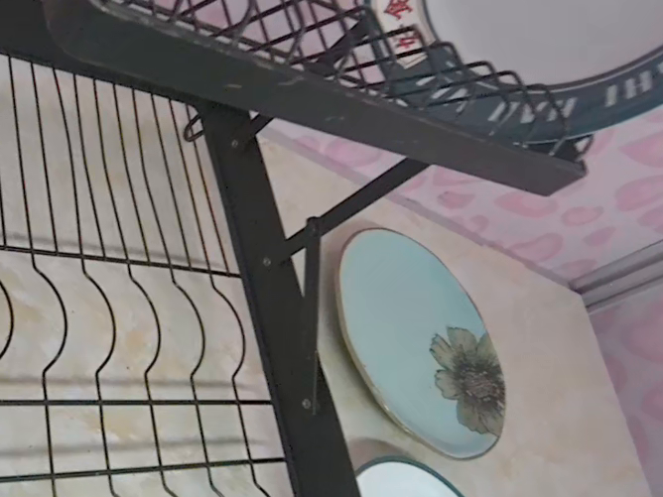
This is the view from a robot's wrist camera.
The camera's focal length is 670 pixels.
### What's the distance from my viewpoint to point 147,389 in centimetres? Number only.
41.2

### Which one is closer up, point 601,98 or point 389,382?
point 601,98

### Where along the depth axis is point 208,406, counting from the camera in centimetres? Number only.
44.9

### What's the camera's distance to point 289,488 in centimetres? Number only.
47.2

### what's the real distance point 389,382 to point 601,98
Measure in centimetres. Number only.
31.9

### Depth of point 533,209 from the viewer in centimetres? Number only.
87.7

